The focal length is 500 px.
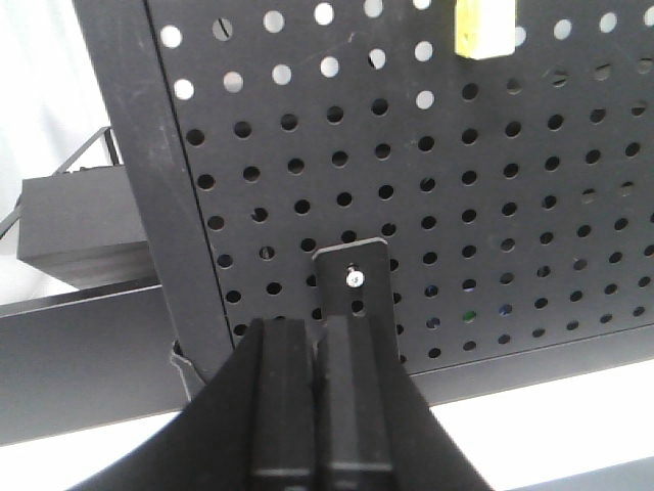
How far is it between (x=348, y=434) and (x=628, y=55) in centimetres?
17.1

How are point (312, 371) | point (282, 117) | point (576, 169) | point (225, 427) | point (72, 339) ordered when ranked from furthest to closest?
point (72, 339) > point (576, 169) > point (282, 117) > point (312, 371) > point (225, 427)

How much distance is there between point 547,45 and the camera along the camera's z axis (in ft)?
0.561

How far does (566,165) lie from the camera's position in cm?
19.0

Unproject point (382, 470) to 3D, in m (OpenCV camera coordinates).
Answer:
(0.009, 0.032, 0.066)

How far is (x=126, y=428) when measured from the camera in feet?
0.818

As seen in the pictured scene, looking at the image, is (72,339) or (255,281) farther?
(72,339)

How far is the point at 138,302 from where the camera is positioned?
0.736 ft

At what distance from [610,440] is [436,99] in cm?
17.4

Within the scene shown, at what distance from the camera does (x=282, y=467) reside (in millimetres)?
68

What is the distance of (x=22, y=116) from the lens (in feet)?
2.798

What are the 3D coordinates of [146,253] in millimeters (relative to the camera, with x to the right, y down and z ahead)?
(-78, 14, 235)

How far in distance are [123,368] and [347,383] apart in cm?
18.5

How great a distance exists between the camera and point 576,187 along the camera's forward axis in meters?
0.194

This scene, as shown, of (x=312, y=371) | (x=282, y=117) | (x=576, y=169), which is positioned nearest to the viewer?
(x=312, y=371)

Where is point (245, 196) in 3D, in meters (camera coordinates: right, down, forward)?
(-0.025, -0.009, 0.179)

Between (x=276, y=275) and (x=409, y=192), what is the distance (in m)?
0.059

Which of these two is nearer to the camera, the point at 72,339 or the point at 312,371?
the point at 312,371

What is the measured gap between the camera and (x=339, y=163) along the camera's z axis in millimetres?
181

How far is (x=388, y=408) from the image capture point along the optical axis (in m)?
0.078

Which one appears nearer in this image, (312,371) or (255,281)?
(312,371)

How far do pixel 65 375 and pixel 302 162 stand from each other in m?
0.155

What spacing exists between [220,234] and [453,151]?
3.53 inches
